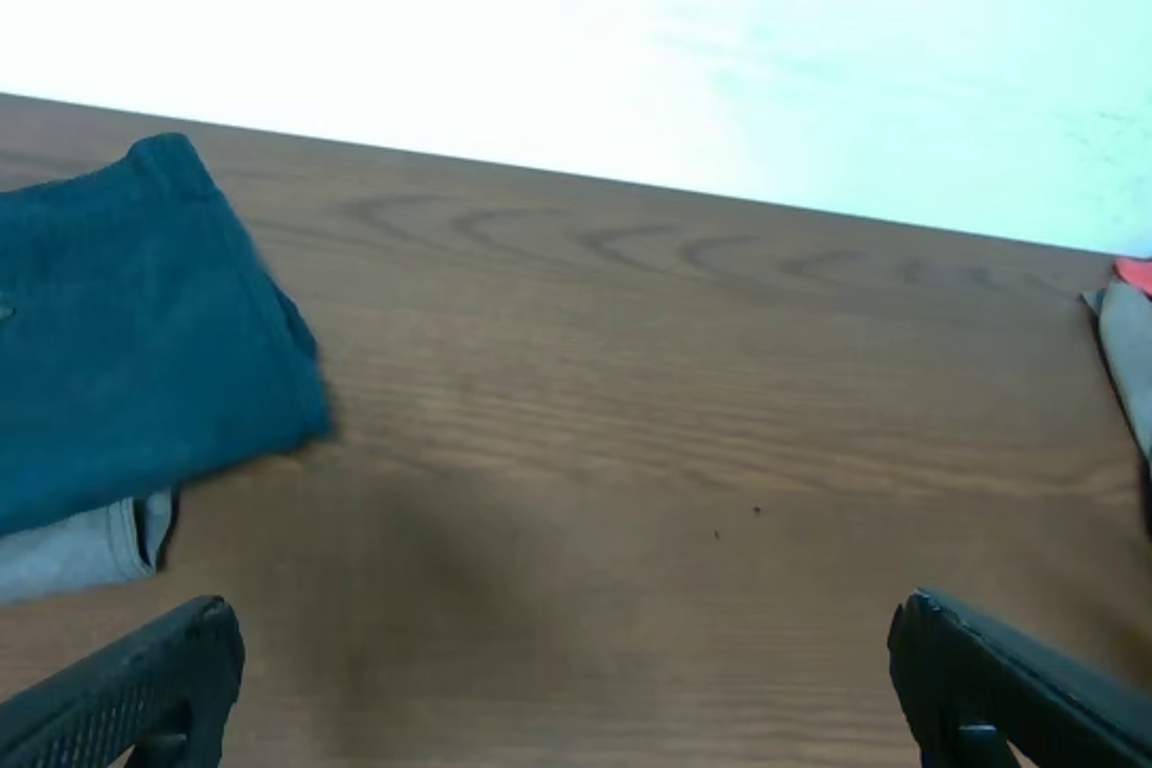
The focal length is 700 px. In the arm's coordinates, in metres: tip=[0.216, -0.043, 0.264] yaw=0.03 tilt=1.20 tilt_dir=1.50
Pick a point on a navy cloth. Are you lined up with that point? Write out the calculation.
Navy cloth: at (101, 348)
Spot straight below the gripper: below the image
Offset right in the image ≈ -0.196 m
Offset up in the image ≈ 0.211 m
Image right, in the arm's axes = (cos(yaw), sin(yaw)) = (cos(0.03), sin(0.03)) = (1.000, 0.030)
Image up, in the arm's axes = (-sin(yaw), cos(yaw)) = (-0.030, 1.000)
Move = offset right · image right + offset up · image up = -0.196 · (1.000, 0.030) + 0.211 · (-0.030, 1.000) = (-0.202, 0.205) m
New position = tip + move = (0.216, -0.043) + (-0.202, 0.205) = (0.014, 0.162) m
Distance to move = √((-0.202)² + 0.205²) = 0.288 m
Lined up (within 0.02 m)? 0.288 ≥ 0.02, so no
